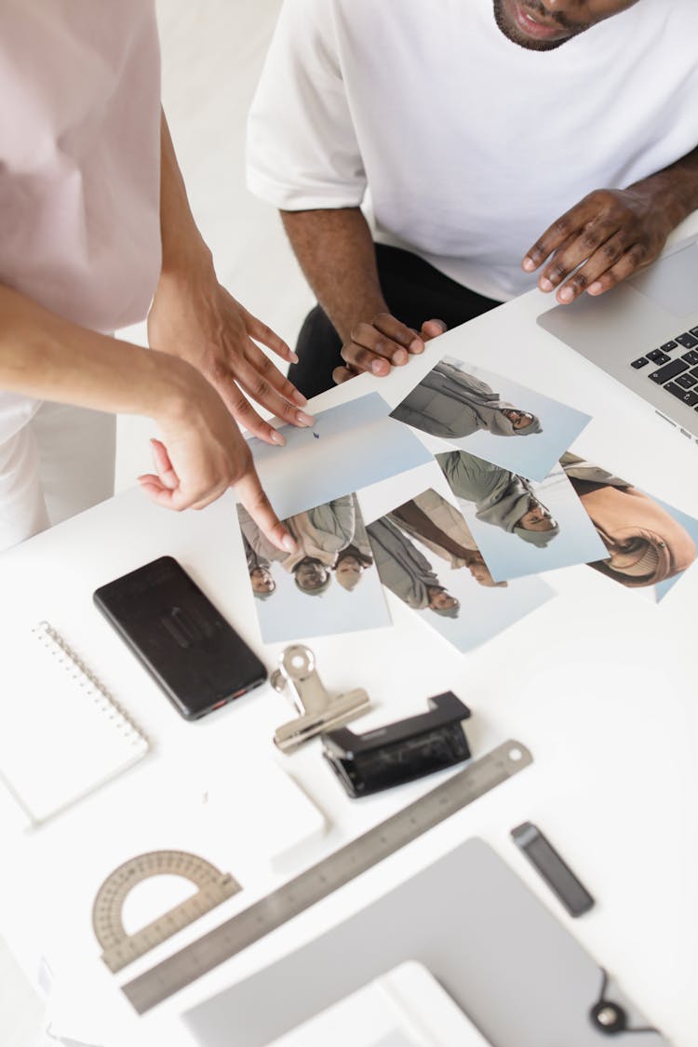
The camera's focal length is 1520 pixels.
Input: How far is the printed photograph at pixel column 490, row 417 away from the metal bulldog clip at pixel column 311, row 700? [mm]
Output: Best guess: 309 millimeters.
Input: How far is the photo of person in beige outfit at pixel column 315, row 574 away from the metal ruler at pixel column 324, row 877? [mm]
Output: Best guess: 228 millimeters.
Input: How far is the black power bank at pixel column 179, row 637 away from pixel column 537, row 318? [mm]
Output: Best guess: 434 millimeters.
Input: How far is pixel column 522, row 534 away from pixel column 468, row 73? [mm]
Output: Best guess: 452 millimeters.
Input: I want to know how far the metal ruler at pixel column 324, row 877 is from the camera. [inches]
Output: I'd estimate 35.8 inches.
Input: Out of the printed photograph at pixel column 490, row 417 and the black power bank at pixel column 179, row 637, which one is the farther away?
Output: That's the printed photograph.
